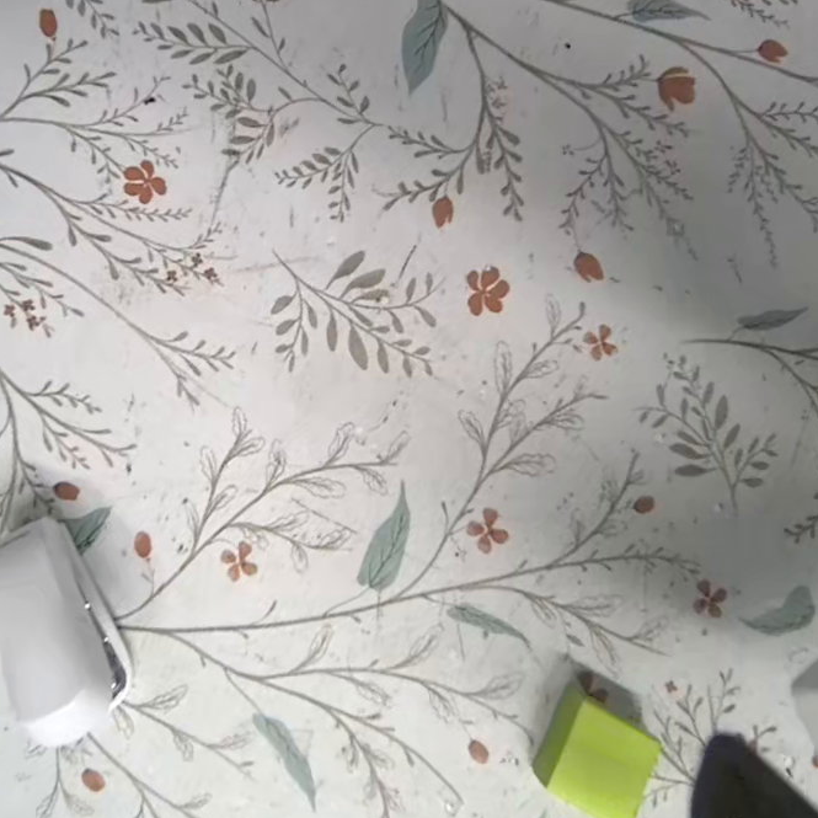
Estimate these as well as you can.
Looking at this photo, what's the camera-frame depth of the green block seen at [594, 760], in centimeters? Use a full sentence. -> The range from the camera to the green block seen at [594, 760] is 27.2 centimeters.
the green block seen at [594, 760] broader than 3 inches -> Nope.
